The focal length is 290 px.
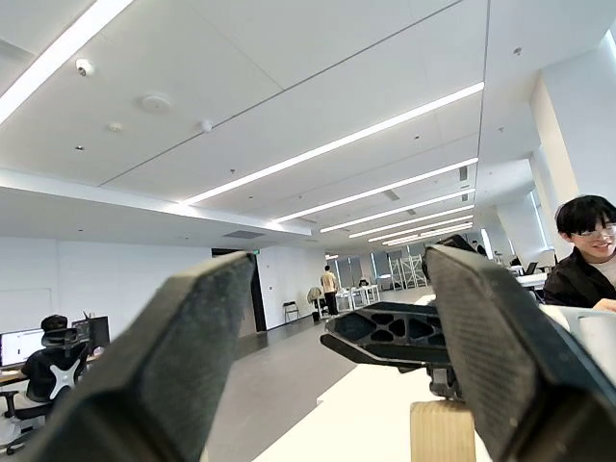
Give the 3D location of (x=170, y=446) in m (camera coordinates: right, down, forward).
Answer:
(-0.029, 0.038, 0.055)

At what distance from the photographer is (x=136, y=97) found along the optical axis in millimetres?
1896

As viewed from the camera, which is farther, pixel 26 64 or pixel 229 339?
pixel 26 64

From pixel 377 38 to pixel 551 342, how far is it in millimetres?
2143

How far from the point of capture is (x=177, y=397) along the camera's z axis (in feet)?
0.179

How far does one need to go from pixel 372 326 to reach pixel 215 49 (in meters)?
2.028

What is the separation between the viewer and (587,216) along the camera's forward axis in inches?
39.94

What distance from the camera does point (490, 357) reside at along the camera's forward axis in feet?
0.205

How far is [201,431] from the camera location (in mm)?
61

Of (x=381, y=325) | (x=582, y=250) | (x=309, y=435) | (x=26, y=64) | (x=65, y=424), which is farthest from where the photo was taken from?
(x=26, y=64)

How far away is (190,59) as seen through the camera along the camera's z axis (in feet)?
5.560

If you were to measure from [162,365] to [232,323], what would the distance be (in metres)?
0.028

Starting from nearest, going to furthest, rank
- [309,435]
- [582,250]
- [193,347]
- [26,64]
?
[193,347], [309,435], [582,250], [26,64]

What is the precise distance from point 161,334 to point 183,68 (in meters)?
2.178

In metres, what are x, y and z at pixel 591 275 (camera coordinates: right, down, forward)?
(0.969, 0.109, 1.058)

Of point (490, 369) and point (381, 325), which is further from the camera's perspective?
point (381, 325)

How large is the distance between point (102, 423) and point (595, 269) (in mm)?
1429

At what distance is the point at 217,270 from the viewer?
2.83 inches

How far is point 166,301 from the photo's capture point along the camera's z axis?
0.060m

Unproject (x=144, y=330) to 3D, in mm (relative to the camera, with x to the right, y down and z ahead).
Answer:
(-34, 16, 54)

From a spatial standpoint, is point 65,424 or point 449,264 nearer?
point 65,424

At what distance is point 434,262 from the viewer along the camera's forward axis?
89 mm
